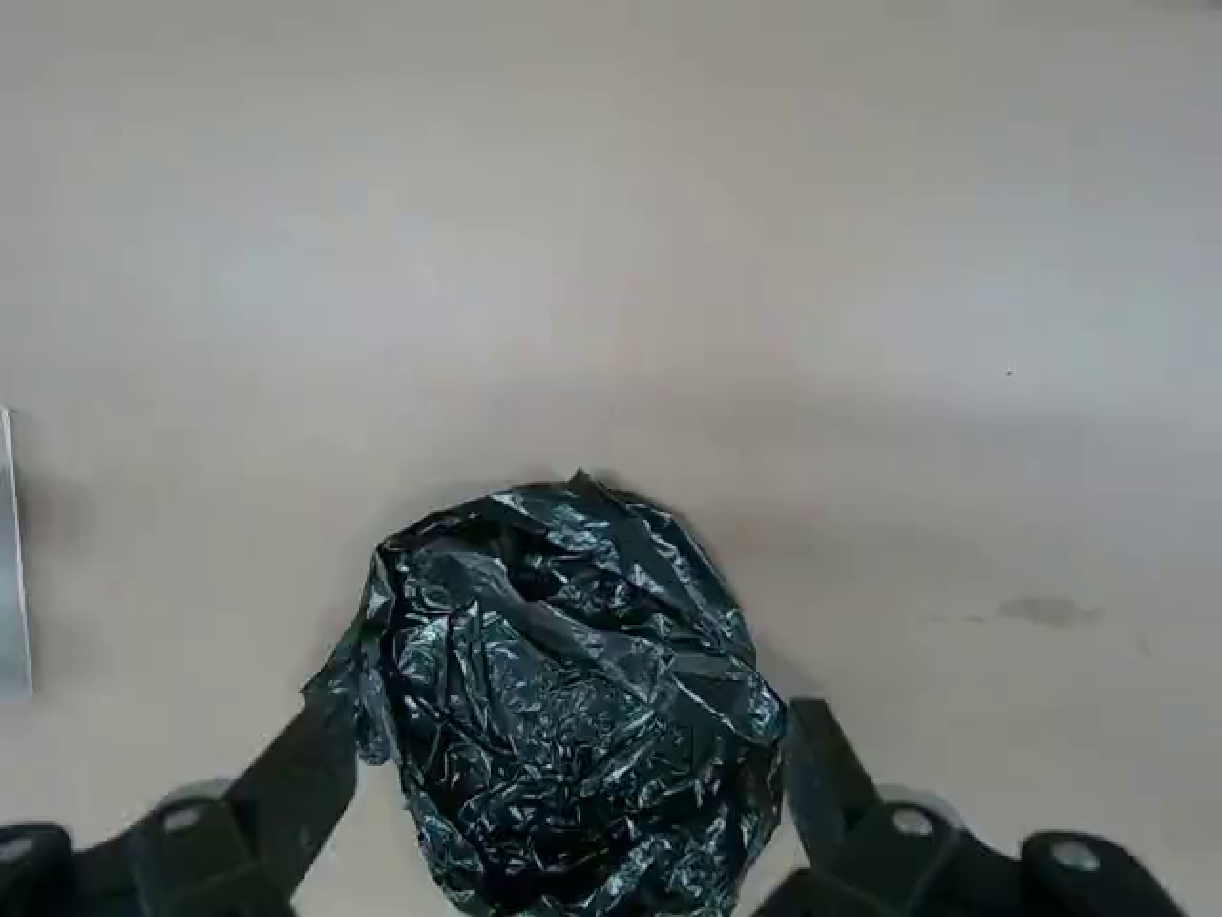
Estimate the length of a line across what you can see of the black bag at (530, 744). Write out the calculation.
True size ≈ 30.2 cm
Endpoints: (416, 824), (736, 602)
Apparent size = √((736 - 416)² + (824 - 602)²) = 389 px
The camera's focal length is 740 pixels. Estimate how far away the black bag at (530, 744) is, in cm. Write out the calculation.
Distance from the camera = focal length × true size / apparent size = 740 × 30.2 / 389 = 57.4 cm
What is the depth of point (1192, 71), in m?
0.524
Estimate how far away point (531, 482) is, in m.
0.561
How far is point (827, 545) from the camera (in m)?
0.573
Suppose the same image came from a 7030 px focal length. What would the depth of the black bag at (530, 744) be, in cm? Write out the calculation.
Distance from the camera = focal length × true size / apparent size = 7030 × 30.2 / 389 = 545.8 cm
